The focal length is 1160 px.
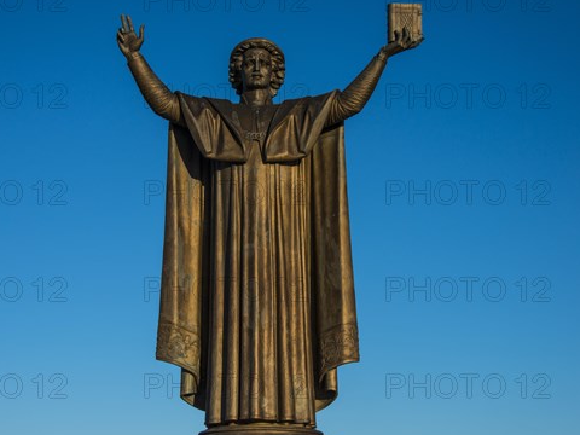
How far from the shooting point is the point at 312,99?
15406 mm

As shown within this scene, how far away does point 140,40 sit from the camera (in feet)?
49.4

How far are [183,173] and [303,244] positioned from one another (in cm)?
189

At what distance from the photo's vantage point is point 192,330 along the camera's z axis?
1506cm

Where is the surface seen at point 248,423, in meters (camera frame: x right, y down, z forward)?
(-0.52, 2.55, 14.31)

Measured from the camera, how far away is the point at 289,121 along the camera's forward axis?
15.1m

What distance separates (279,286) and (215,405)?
1.71m

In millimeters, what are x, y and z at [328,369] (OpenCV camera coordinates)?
(487, 1940, 14822)

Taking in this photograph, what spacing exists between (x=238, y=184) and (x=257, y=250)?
3.04ft

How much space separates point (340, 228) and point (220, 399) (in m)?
2.72

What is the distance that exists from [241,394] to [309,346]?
3.66ft

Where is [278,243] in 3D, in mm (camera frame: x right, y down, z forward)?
(-148, 335, 14928)

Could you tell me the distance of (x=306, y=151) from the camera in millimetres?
15016

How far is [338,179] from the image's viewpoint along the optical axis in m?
15.4

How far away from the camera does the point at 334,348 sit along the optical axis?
48.8 feet

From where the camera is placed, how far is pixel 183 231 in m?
15.3

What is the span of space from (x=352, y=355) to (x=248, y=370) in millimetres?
1376

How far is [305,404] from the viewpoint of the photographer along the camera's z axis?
14422mm
